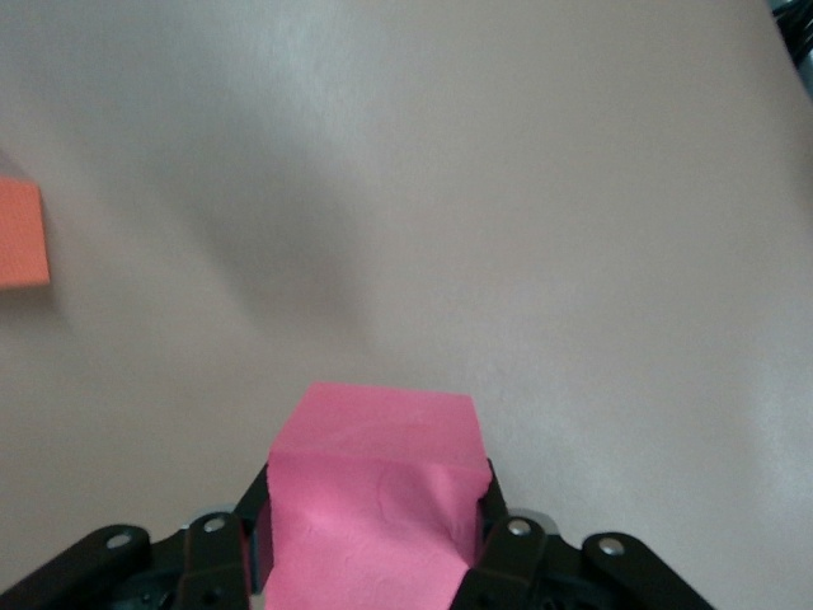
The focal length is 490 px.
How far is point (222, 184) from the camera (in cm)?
30.5
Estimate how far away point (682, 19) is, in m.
0.303
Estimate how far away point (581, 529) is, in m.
0.350
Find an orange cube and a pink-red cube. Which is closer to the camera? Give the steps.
Orange cube: at (23, 231), depth: about 28.8 cm
Pink-red cube: at (377, 488), depth: about 12.8 cm
Depths: 12.8 < 28.8
Closer to the camera: pink-red cube
